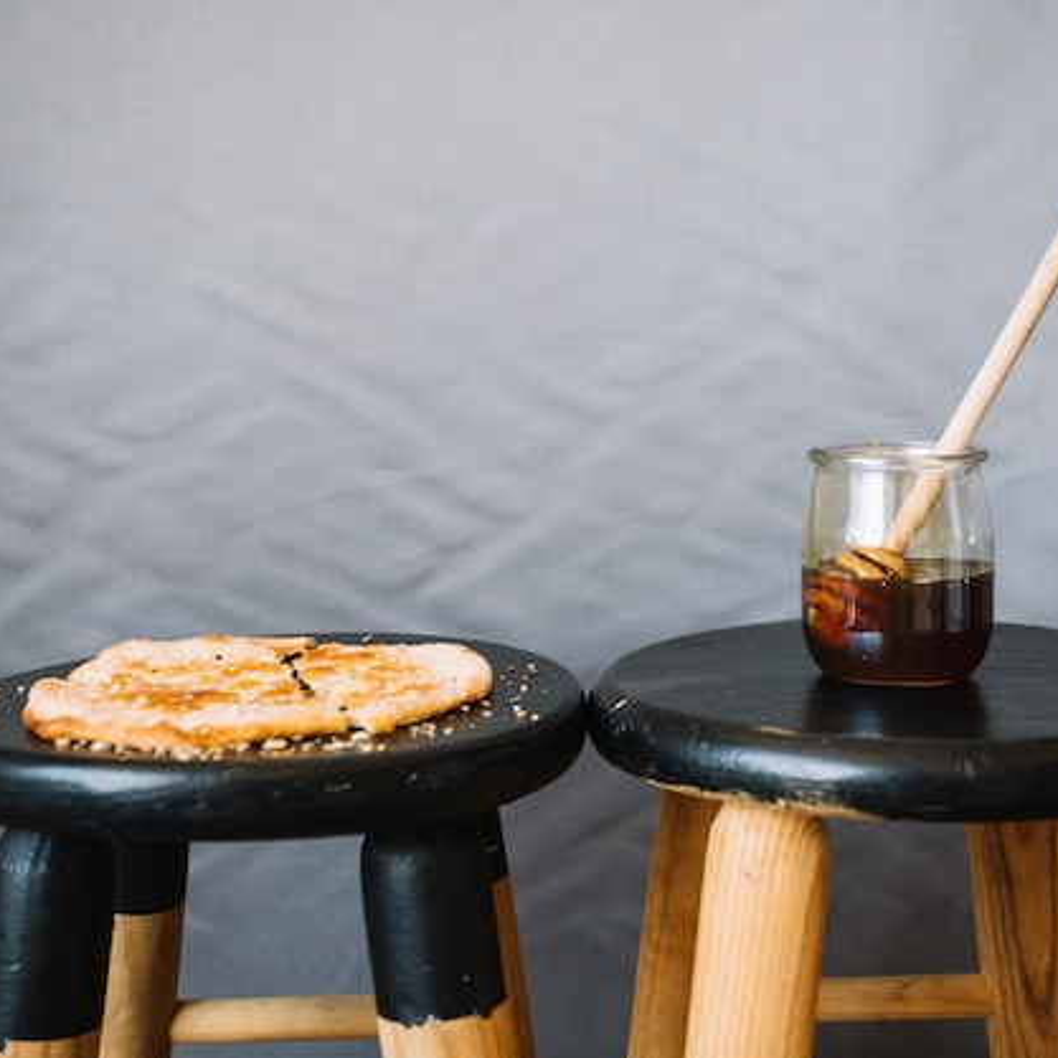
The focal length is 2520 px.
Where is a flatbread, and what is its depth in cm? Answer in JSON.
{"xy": [252, 691], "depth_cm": 106.5}
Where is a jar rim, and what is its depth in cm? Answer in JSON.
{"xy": [896, 455], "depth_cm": 112.2}
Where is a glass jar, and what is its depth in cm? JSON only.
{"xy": [896, 564], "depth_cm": 109.9}
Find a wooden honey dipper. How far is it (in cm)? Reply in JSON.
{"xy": [993, 366], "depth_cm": 113.8}
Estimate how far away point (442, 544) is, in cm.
140.0
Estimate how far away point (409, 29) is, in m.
1.364
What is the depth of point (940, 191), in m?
1.375
